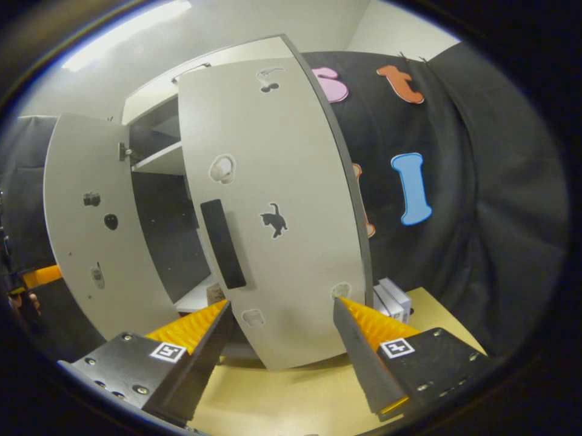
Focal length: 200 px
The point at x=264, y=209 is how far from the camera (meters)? 0.330 m
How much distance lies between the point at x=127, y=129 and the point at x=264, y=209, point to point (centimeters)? 50.0 cm
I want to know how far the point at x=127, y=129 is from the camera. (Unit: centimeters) 35.4 cm
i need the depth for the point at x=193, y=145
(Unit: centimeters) 30.9 cm
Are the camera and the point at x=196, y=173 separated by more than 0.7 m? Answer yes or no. No
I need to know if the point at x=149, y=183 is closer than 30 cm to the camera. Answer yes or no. No
